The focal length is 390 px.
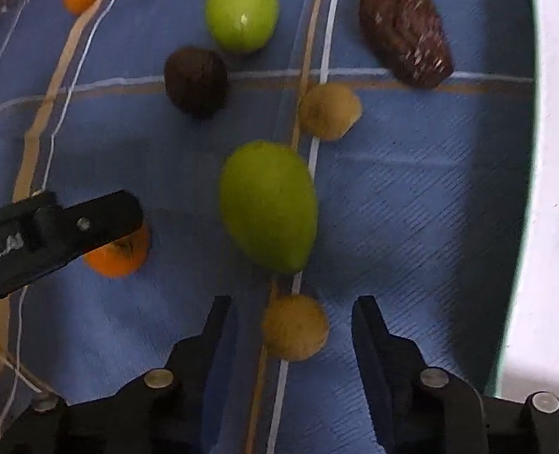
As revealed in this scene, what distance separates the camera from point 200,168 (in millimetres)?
186

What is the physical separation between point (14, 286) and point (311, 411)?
11.8cm

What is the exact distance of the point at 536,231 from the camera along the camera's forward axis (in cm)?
12.2

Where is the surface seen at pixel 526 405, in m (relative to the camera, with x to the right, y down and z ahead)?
(0.055, 0.041, 0.066)

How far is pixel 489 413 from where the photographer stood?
69 millimetres

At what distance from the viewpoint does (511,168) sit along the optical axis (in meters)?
0.132

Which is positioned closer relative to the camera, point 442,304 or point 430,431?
point 430,431

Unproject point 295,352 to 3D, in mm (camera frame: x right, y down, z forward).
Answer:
(6, 46, 136)

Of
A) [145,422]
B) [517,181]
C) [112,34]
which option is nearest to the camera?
[145,422]

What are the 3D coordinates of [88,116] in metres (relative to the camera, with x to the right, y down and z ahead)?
(-0.132, -0.075, 0.233)

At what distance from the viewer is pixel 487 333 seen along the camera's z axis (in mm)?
124

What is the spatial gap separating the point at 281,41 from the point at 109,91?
0.125 metres

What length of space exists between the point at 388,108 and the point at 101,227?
0.129m

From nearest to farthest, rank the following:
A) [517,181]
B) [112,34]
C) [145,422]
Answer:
[145,422]
[517,181]
[112,34]

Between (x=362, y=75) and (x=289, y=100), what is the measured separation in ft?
0.122

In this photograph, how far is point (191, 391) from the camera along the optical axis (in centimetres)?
7.7

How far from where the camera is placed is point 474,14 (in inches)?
5.79

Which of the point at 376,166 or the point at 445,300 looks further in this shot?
the point at 376,166

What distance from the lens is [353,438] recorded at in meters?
0.134

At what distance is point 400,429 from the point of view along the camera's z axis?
2.65 inches

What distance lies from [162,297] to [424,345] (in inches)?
4.78

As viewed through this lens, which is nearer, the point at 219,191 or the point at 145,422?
the point at 145,422

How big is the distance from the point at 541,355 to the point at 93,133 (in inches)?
10.65
